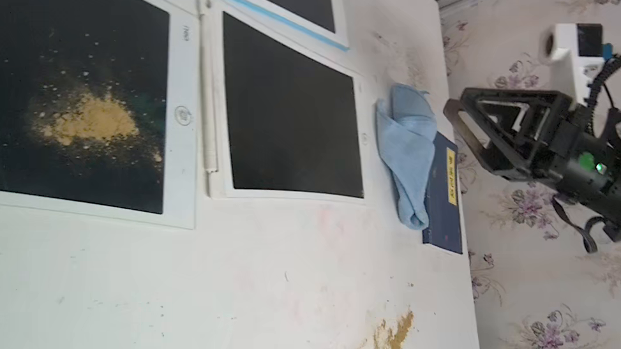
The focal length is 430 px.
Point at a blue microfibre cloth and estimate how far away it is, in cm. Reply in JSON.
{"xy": [409, 126], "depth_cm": 57.7}
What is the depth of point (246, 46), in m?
0.379
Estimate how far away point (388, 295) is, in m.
0.537
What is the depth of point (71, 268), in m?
0.243
